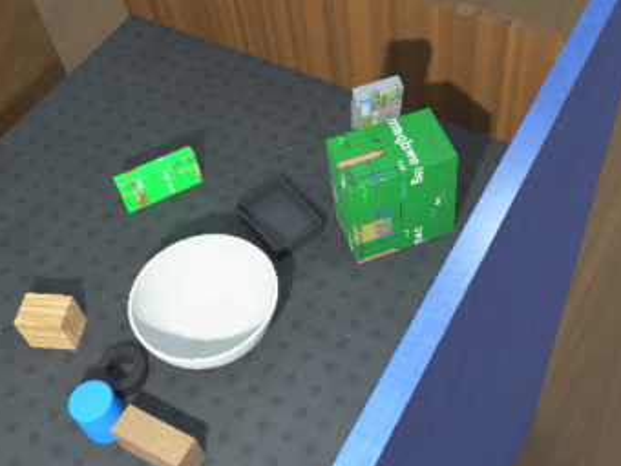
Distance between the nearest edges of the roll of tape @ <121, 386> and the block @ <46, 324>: 4.4 centimeters
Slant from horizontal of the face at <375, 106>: 77 degrees
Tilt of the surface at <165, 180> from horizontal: 90 degrees
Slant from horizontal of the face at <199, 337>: 2 degrees
